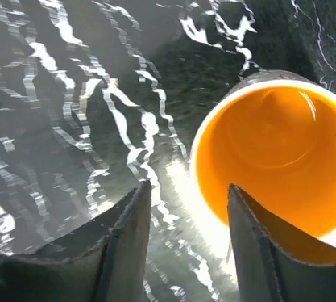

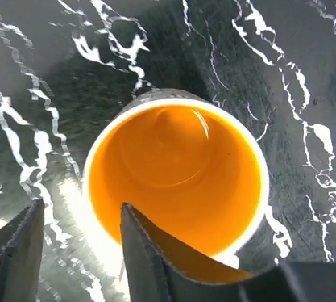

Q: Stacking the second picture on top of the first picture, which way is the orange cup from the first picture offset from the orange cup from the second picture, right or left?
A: right
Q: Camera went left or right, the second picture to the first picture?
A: left
